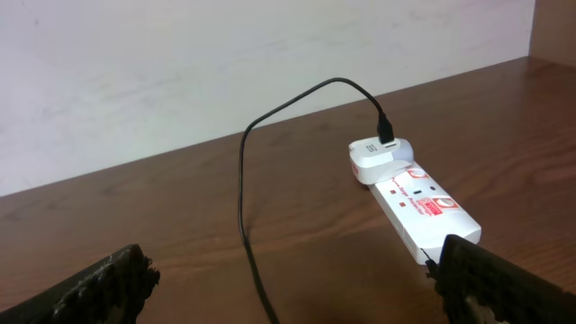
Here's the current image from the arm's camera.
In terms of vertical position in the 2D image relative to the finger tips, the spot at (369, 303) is further down.
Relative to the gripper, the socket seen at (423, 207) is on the right.
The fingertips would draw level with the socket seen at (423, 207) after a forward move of 178 mm.
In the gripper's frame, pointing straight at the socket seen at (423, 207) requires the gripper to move down.
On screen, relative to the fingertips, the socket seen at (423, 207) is higher.
